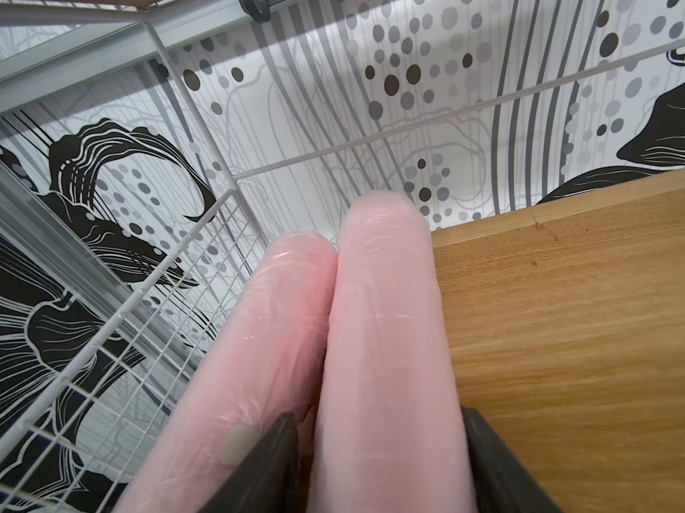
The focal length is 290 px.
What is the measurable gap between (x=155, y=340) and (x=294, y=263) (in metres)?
0.46

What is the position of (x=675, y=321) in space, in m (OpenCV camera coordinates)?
(0.136, 0.025, 0.103)

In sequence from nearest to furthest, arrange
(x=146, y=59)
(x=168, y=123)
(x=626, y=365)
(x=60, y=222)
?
1. (x=626, y=365)
2. (x=146, y=59)
3. (x=168, y=123)
4. (x=60, y=222)

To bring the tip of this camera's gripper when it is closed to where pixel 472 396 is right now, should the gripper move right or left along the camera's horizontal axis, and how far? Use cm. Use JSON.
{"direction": "right", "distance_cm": 4.3}

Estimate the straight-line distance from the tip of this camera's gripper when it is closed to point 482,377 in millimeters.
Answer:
54

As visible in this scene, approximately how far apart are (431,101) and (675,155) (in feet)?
0.84

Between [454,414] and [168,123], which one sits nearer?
[454,414]

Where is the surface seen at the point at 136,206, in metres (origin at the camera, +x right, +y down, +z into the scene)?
(-0.240, -0.056, 0.372)

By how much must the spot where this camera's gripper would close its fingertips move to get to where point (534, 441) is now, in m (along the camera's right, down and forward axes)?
(0.057, 0.010, 0.000)

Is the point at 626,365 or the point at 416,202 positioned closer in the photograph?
the point at 626,365

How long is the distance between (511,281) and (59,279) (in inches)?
20.27

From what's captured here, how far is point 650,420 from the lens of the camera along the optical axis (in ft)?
0.28

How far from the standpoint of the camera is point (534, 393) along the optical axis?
105mm

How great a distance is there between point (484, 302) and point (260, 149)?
0.26m

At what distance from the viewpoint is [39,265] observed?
0.39m

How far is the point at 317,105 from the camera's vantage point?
28.1 centimetres

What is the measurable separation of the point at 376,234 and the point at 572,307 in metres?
0.10

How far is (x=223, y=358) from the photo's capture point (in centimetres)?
10.3

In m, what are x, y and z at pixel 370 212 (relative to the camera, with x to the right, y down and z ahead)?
(0.015, -0.020, 0.140)

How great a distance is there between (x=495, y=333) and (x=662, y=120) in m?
0.30

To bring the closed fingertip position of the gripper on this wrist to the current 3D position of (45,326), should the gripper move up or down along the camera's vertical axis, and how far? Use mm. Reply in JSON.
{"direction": "down", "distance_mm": 29}

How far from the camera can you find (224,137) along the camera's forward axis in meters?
0.31

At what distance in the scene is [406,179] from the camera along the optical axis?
12.24 inches

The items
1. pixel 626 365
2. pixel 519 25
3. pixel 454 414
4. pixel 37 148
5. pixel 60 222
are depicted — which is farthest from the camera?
pixel 60 222

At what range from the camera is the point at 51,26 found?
25.0 cm

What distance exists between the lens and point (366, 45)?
0.805 ft

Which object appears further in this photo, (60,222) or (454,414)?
(60,222)
